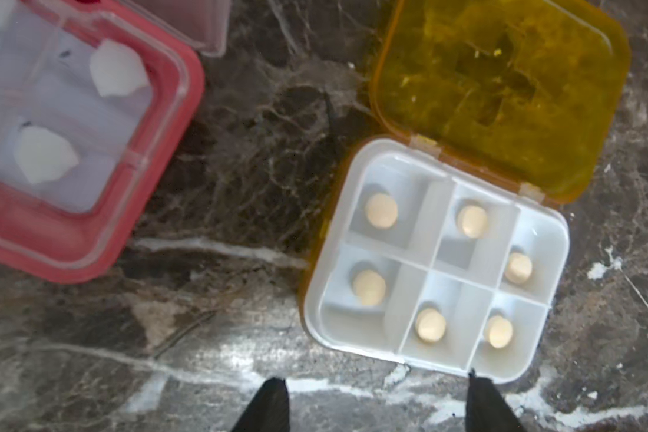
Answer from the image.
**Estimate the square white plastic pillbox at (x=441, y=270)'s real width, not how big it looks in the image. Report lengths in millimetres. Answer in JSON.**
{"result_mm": 65}

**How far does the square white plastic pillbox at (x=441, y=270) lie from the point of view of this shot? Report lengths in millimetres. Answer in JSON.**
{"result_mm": 136}

